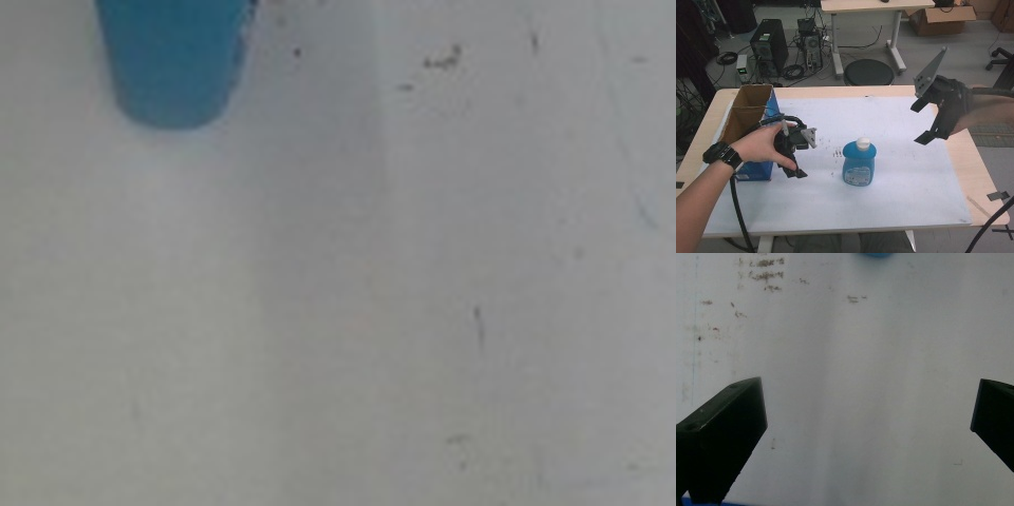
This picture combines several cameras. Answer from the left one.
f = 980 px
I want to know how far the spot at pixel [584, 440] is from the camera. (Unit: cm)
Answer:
36.3 centimeters
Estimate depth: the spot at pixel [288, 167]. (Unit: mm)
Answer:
354 millimeters
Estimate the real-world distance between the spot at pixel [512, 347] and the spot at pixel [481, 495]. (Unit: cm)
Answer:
5.3 centimeters
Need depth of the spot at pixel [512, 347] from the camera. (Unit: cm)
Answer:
36.2 centimeters
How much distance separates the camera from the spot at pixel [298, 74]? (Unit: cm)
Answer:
35.8 centimeters
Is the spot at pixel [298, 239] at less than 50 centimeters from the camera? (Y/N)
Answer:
Y
